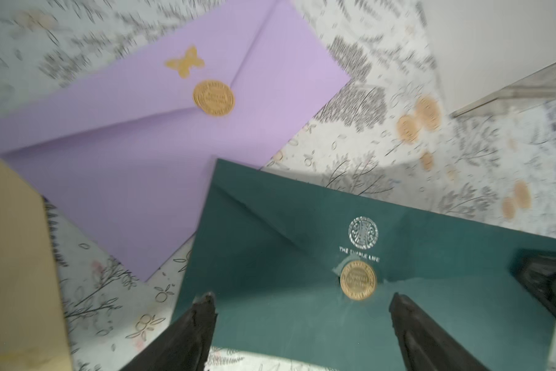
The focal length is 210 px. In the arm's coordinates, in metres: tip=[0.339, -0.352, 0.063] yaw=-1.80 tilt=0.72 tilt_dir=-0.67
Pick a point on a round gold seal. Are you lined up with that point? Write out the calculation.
Round gold seal: pixel (358, 280)
Where the gripper would land if lowered vertically: (274, 279)
Gap right in the picture ≈ 0.055 m
Gap up in the picture ≈ -0.002 m
Picture right, in the arm's axes = (cos(yaw), sin(yaw)) = (cos(-1.80), sin(-1.80)) = (-0.227, -0.974)
Picture up, in the arm's axes = (-sin(yaw), cos(yaw)) = (0.974, -0.227)
Move = gap right × picture right + gap up × picture up = 0.055 × (-0.227, -0.974) + (-0.002) × (0.974, -0.227) = (-0.014, -0.053) m
Goal = tip + move = (0.339, -0.352) + (-0.014, -0.053) = (0.325, -0.405) m
Length of the move = √((-0.014)² + (-0.053)²) = 0.055 m
Lined up (within 0.02 m)? 0.055 ≥ 0.02, so no
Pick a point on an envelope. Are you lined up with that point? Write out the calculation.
Envelope: pixel (288, 257)
Where the gripper would land if lowered vertically: (274, 279)
Gap right in the picture ≈ 0.009 m
Gap up in the picture ≈ 0.013 m
Picture right, in the arm's axes = (cos(yaw), sin(yaw)) = (cos(-1.80), sin(-1.80)) = (-0.227, -0.974)
Picture up, in the arm's axes = (-sin(yaw), cos(yaw)) = (0.974, -0.227)
Move = gap right × picture right + gap up × picture up = 0.009 × (-0.227, -0.974) + 0.013 × (0.974, -0.227) = (0.011, -0.012) m
Goal = tip + move = (0.339, -0.352) + (0.011, -0.012) = (0.350, -0.364) m
Length of the move = √(0.011² + (-0.012)²) = 0.016 m
Lined up (within 0.02 m)? 0.016 < 0.02, so yes
